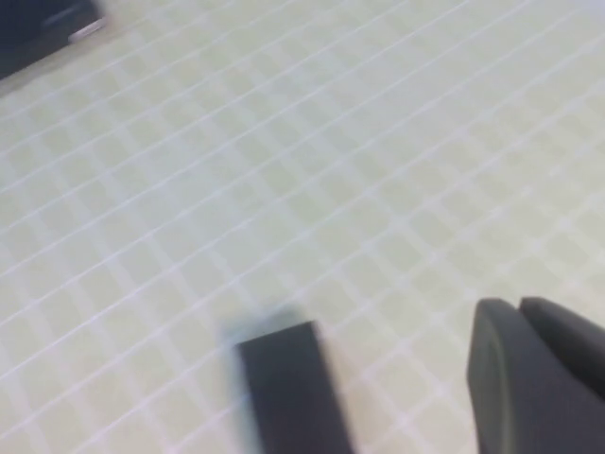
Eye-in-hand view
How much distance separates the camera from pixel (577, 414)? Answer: 7.6 cm
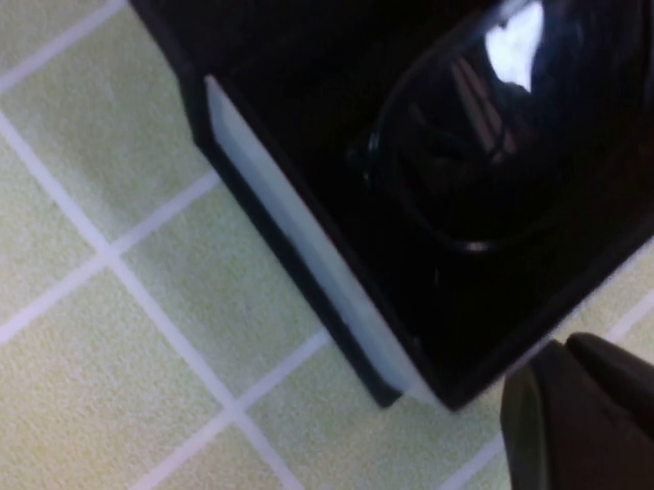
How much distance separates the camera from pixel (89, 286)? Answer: 12.6 cm
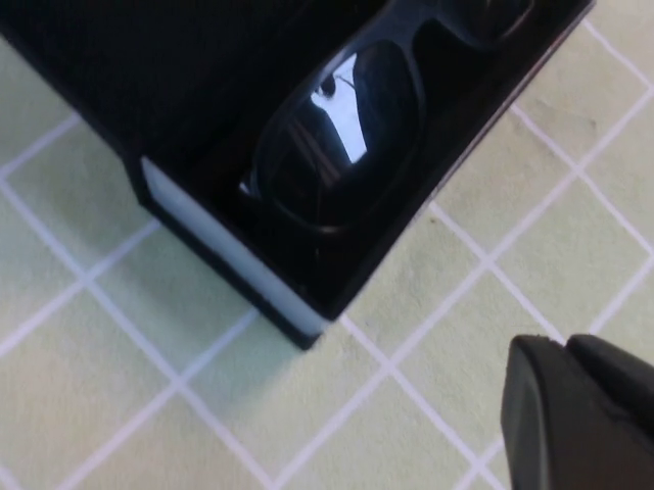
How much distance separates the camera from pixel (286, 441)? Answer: 17.9 cm
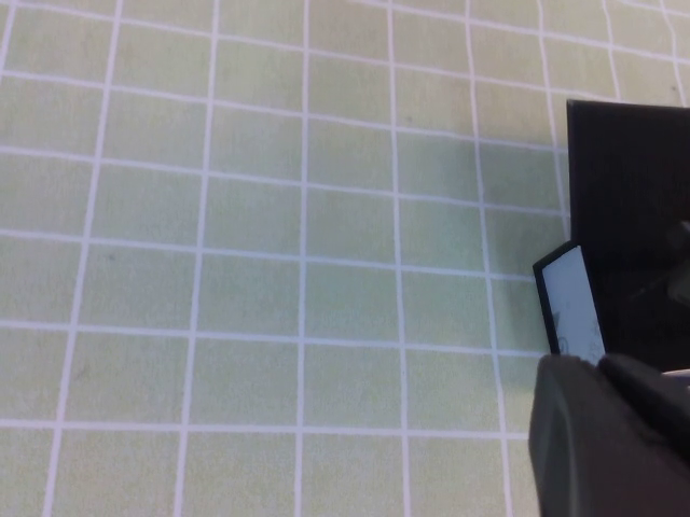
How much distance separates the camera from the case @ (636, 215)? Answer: 30.5 cm
